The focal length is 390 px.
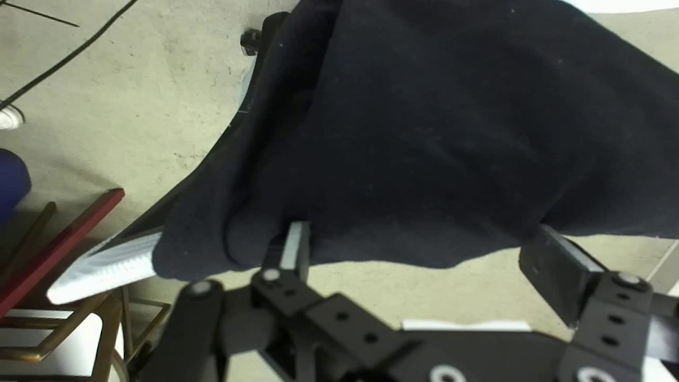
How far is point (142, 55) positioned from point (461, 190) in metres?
1.339

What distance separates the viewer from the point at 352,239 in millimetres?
154

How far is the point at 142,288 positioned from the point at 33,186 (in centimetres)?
61.7

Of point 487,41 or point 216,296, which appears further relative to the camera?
point 487,41

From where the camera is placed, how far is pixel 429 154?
0.154m

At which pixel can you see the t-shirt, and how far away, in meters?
[451,132], 0.156 meters

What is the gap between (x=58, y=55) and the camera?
47.43 inches

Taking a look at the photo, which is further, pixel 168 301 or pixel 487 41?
pixel 168 301

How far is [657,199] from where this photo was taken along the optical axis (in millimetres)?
153

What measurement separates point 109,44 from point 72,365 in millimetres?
1080

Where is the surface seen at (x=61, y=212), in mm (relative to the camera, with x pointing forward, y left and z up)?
(1574, 1124, -85)

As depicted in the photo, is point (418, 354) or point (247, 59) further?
point (247, 59)

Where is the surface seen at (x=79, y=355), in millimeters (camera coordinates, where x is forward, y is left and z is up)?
(1313, 878, -552)

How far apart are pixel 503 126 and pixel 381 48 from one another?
0.059m

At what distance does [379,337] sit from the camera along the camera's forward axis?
0.085 metres

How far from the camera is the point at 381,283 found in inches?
65.60

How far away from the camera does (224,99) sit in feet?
4.273

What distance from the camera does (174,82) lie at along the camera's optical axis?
1.273 metres
